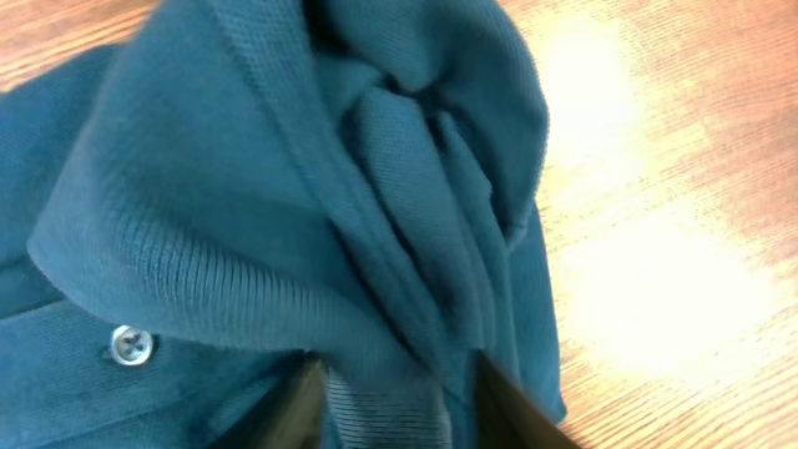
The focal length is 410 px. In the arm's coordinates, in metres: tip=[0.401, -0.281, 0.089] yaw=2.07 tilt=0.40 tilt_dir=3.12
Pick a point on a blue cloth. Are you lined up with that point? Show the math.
Blue cloth: at (272, 161)
Going straight down, the gripper lands at: (377, 324)
Offset right in the picture ≈ -0.030 m
Offset up in the picture ≈ 0.048 m
Picture right, in the arm's axes = (cos(yaw), sin(yaw)) = (cos(2.07), sin(2.07)) = (-0.479, 0.878)
Picture up, in the arm's axes = (-sin(yaw), cos(yaw)) = (-0.878, -0.479)
Move = offset right × picture right + offset up × picture up = -0.030 × (-0.479, 0.878) + 0.048 × (-0.878, -0.479) = (-0.028, -0.049) m
New position = tip + move = (0.401, -0.281) + (-0.028, -0.049) = (0.373, -0.330) m
Length of the move = √((-0.028)² + (-0.049)²) = 0.056 m
Lined up (within 0.02 m)? 0.056 ≥ 0.02, so no
